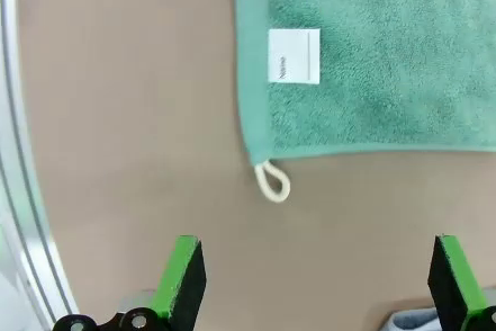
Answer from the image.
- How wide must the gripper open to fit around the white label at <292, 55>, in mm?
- Something like 30mm.
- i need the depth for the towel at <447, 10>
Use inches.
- The camera is 9.9in from the towel at <447, 10>.
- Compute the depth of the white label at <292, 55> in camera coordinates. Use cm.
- 23.6cm, roughly.
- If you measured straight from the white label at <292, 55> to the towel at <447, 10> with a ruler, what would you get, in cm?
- My estimate is 10.9cm.
